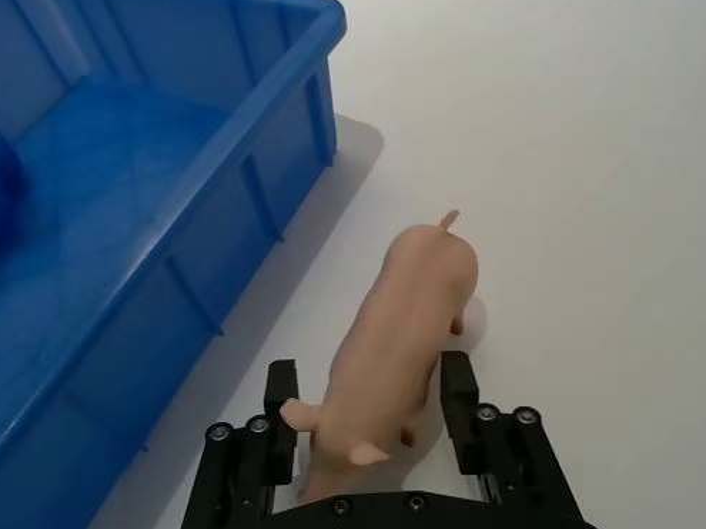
Measured from the camera, point (134,364) is 0.173 metres away.
Between the white tabletop at (641,123) and the bright blue plastic box at (257,166), the one that lies farther from the camera is the white tabletop.
In camera coordinates, the smooth pale pink pig doll at (401,312) has a depth of 0.161 metres.
The vector from the white tabletop at (641,123) to the bright blue plastic box at (257,166) has a length of 0.185 metres.
From where the picture was taken, point (39,80) is about 0.285 metres away.
The depth of point (260,392) is 0.203 metres.
Looking through the camera, point (294,357) is about 0.210 metres away.
Point (477,247) has a depth from the camera of 0.230 metres.
